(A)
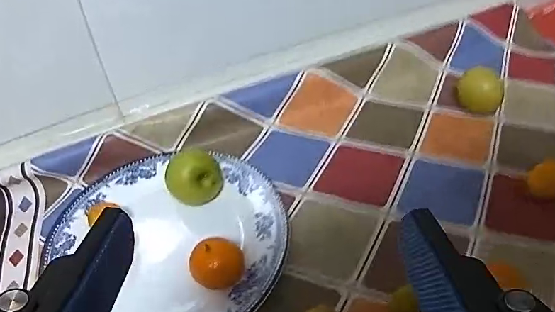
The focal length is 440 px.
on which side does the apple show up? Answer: left
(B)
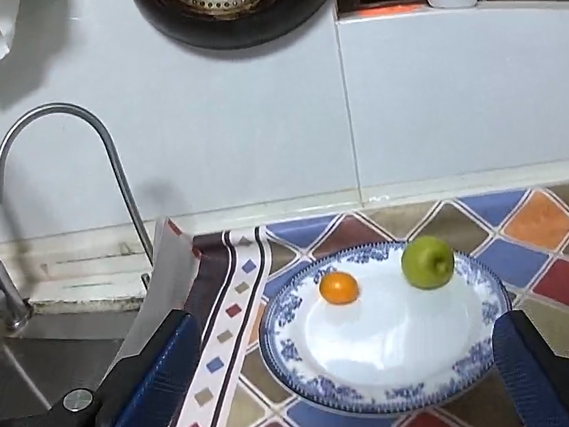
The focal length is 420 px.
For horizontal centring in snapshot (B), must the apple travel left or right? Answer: left
